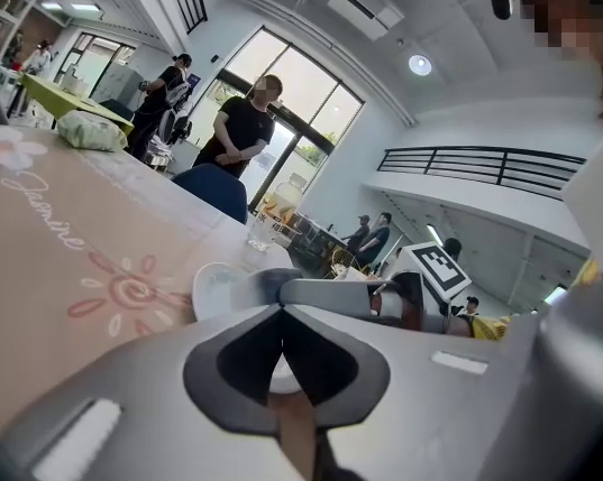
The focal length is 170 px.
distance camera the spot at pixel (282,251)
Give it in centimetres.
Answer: It's about 48.6 centimetres away.
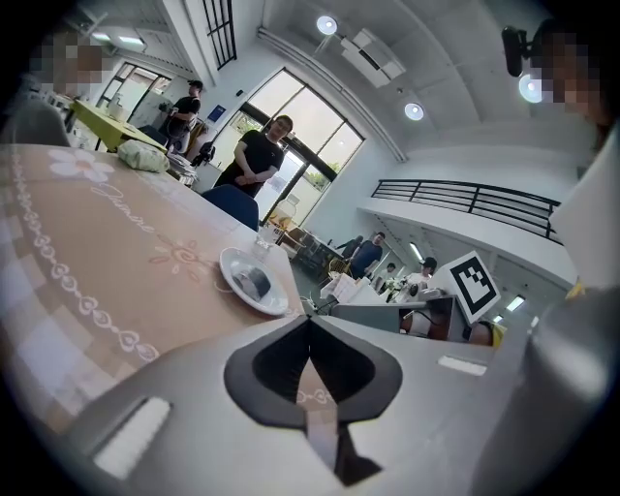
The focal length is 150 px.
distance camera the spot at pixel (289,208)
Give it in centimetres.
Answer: It's about 44.6 centimetres away.
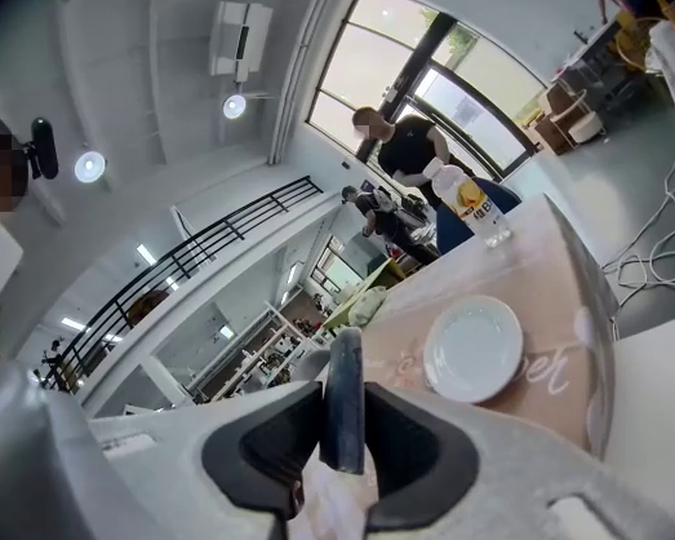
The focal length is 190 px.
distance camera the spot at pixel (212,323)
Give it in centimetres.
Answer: It's about 385.3 centimetres away.
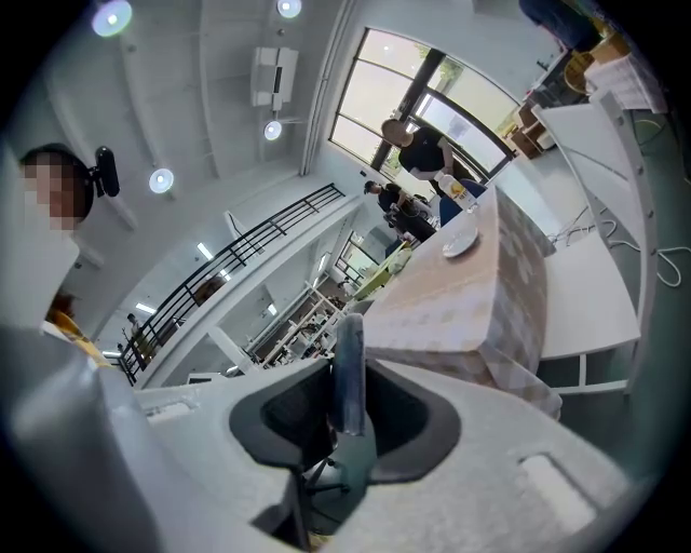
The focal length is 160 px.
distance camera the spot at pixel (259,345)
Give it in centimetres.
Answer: It's about 319.1 centimetres away.
